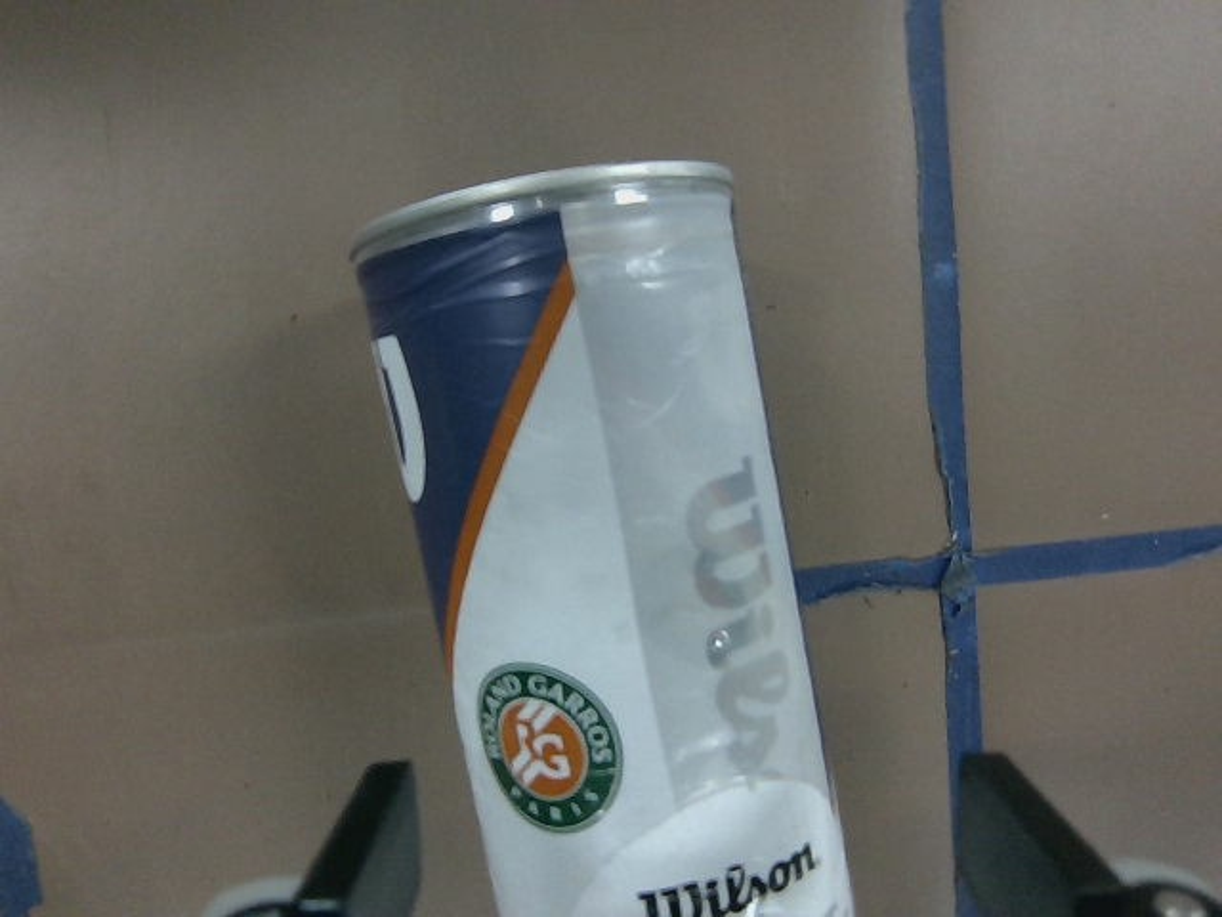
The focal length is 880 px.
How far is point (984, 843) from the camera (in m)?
0.13
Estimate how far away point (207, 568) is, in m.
0.21
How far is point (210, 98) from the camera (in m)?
0.20
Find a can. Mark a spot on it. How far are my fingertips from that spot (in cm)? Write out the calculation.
Where the fingertips would meet: pixel (682, 784), depth ≈ 16.0 cm
Can: pixel (566, 358), depth ≈ 14.2 cm
Ahead = object depth − fingertip depth = 14.2 − 16.0 = -1.8 cm
Right of the fingertips ≈ -2.0 cm
Down from the fingertips ≈ -7.5 cm
Distance = √(ahead² + right² + down²) = √((-1.8)² + (-2.0)² + (-7.5)²) = 8.0 cm
